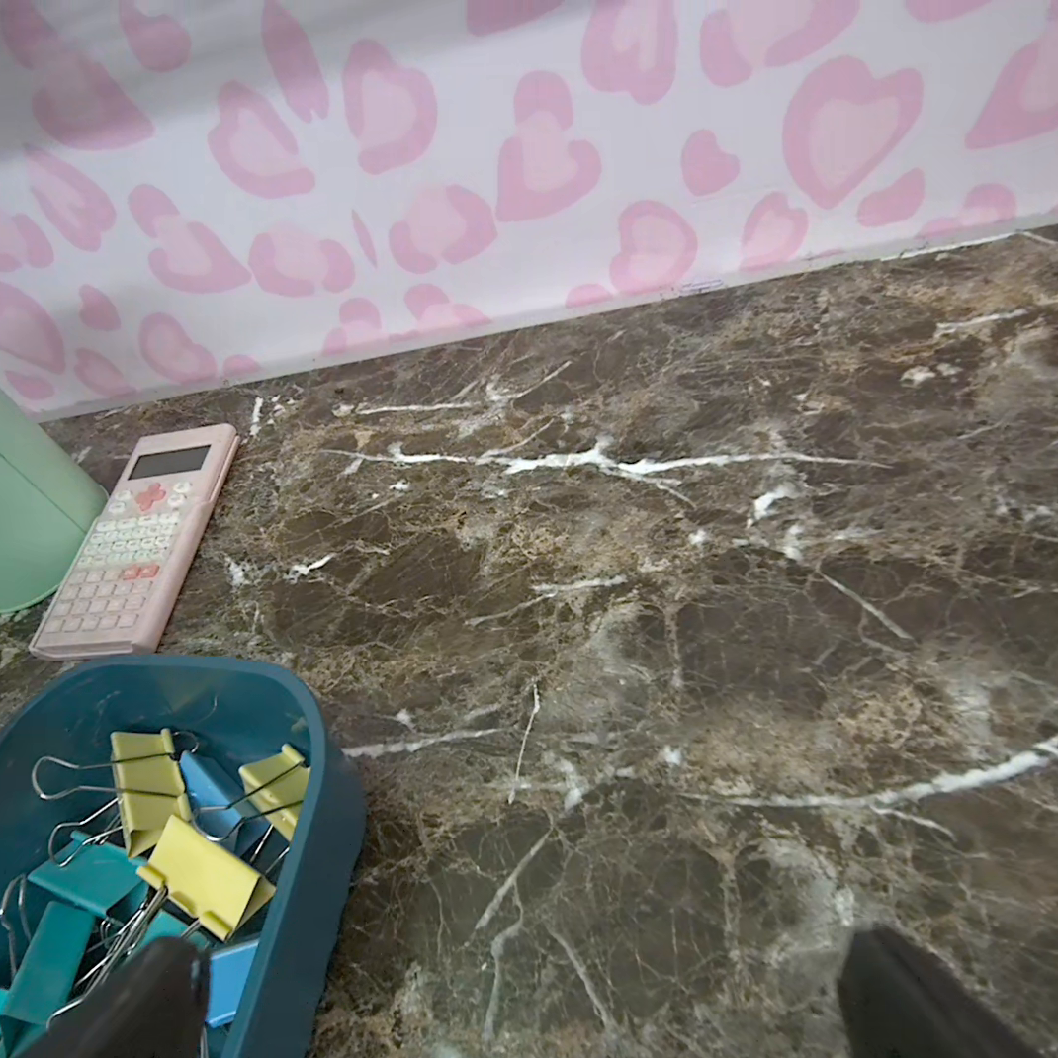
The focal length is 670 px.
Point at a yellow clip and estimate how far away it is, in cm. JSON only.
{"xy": [215, 887], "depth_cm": 27.3}
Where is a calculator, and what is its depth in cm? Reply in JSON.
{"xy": [116, 599], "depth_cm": 39.1}
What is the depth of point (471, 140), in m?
0.41
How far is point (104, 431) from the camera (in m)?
0.52
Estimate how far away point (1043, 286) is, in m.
0.36
